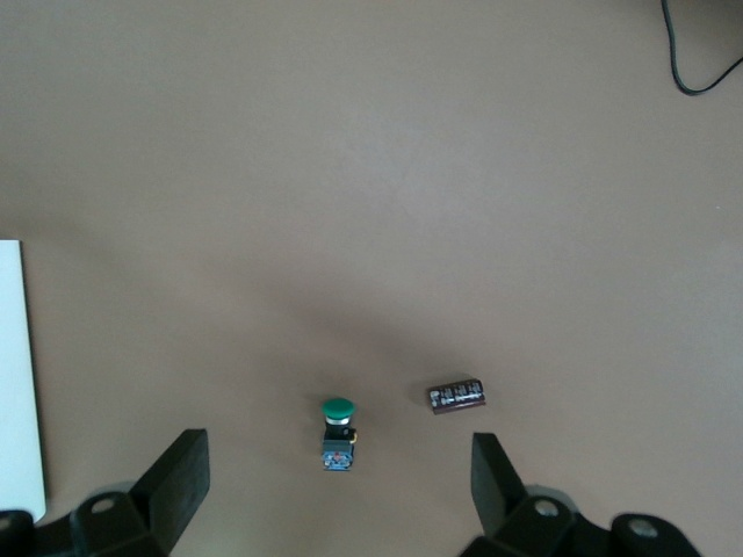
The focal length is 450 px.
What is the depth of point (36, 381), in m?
0.556
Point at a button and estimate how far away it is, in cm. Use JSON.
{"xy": [338, 435], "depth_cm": 52.6}
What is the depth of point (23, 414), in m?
0.535
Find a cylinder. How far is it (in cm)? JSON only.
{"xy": [455, 396], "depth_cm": 51.7}
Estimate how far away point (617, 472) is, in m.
0.542
